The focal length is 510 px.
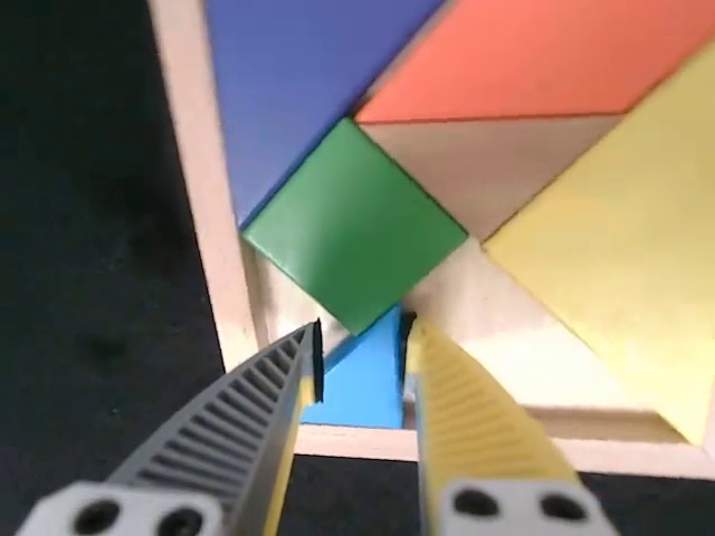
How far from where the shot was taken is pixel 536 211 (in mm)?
106

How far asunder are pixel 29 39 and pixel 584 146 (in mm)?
120

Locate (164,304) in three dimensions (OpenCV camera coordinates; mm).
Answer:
(-46, 11, 130)

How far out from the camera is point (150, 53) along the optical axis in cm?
10.8

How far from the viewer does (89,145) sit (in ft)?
0.383

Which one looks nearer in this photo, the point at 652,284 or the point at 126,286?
the point at 652,284

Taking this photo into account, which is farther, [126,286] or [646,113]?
[126,286]

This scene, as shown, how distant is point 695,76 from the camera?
0.300 ft

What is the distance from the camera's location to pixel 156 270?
0.127 meters

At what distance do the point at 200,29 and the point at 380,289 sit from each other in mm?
66

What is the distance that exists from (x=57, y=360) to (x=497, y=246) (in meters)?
0.122

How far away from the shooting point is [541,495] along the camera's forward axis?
0.074 meters

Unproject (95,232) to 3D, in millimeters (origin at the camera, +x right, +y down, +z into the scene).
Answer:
(-61, -7, 125)

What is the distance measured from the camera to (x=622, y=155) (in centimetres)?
9.9

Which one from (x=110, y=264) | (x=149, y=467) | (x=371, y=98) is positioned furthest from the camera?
(x=110, y=264)

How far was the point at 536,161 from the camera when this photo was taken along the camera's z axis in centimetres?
10.5

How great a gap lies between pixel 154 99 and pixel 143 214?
0.027m

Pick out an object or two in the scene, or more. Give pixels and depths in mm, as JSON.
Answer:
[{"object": "wood-coloured triangle", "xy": [492, 168], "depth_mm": 106}, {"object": "dark-blue triangle", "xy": [303, 67], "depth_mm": 103}, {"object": "green square", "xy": [355, 229], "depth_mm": 113}, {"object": "tray", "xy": [184, 112], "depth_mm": 106}]
